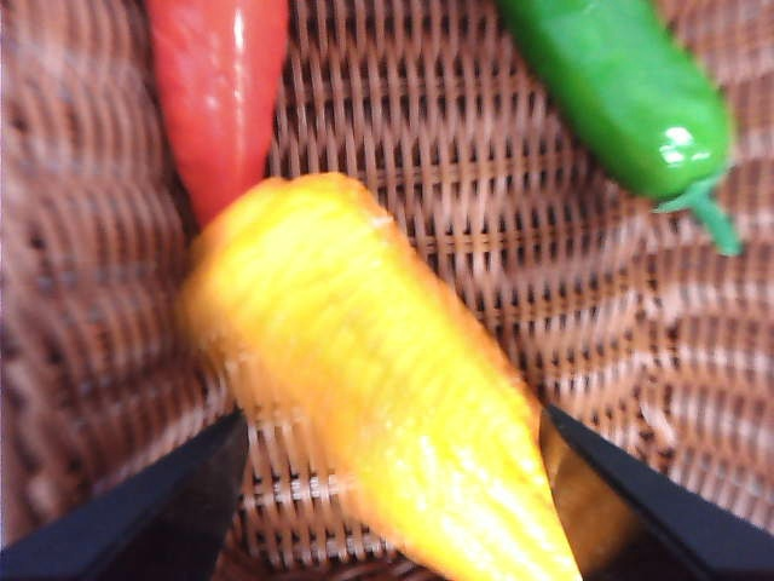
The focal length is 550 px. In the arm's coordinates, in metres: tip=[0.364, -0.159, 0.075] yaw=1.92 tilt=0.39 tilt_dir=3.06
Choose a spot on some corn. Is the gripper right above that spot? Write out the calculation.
Corn: pixel (376, 387)
Spot straight below the gripper: (400, 423)
Gap right in the image ≈ -0.005 m
Gap up in the image ≈ 0.008 m
Image right, in the arm's axes = (cos(yaw), sin(yaw)) = (cos(1.92), sin(1.92)) = (-0.342, 0.940)
Image up, in the arm's axes = (-sin(yaw), cos(yaw)) = (-0.940, -0.342)
Move = gap right × image right + gap up × image up = -0.005 × (-0.342, 0.940) + 0.008 × (-0.940, -0.342) = (-0.006, -0.007) m
Target = tip + move = (0.364, -0.159) + (-0.006, -0.007) = (0.358, -0.166) m
Length of the move = √((-0.006)² + (-0.007)²) = 0.009 m
Lined up (within 0.02 m)? 0.009 < 0.02, so yes
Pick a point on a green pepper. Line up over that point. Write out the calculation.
Green pepper: pixel (623, 98)
Spot straight below the gripper: (400, 423)
Gap right in the image ≈ 0.061 m
Gap up in the image ≈ 0.078 m
Image right, in the arm's axes = (cos(yaw), sin(yaw)) = (cos(1.92), sin(1.92)) = (-0.342, 0.940)
Image up, in the arm's axes = (-sin(yaw), cos(yaw)) = (-0.940, -0.342)
Move = gap right × image right + gap up × image up = 0.061 × (-0.342, 0.940) + 0.078 × (-0.940, -0.342) = (-0.094, 0.031) m
Target = tip + move = (0.364, -0.159) + (-0.094, 0.031) = (0.270, -0.128) m
Length of the move = √((-0.094)² + 0.031²) = 0.099 m
Lined up already (within 0.02 m)? 0.099 ≥ 0.02, so no
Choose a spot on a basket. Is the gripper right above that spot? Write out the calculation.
Basket: pixel (98, 242)
Spot straight below the gripper: (400, 423)
Gap right in the image ≈ -0.061 m
Gap up in the image ≈ 0.039 m
Image right, in the arm's axes = (cos(yaw), sin(yaw)) = (cos(1.92), sin(1.92)) = (-0.342, 0.940)
Image up, in the arm's axes = (-sin(yaw), cos(yaw)) = (-0.940, -0.342)
Move = gap right × image right + gap up × image up = -0.061 × (-0.342, 0.940) + 0.039 × (-0.940, -0.342) = (-0.016, -0.071) m
Target = tip + move = (0.364, -0.159) + (-0.016, -0.071) = (0.348, -0.230) m
Length of the move = √((-0.016)² + (-0.071)²) = 0.073 m
Lined up (within 0.02 m)? 0.073 ≥ 0.02, so no
